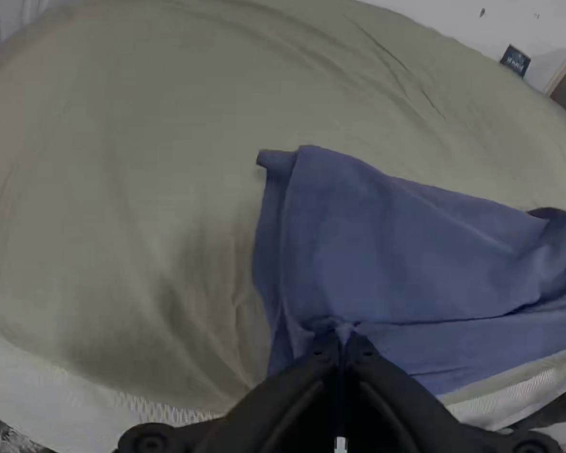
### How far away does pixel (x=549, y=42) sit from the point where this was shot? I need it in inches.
25.7 in

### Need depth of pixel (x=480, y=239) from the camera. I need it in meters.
0.120 m

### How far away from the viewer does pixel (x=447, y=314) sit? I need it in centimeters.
11.0 cm

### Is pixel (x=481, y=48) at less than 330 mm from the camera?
No

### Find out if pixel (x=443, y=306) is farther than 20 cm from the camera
No

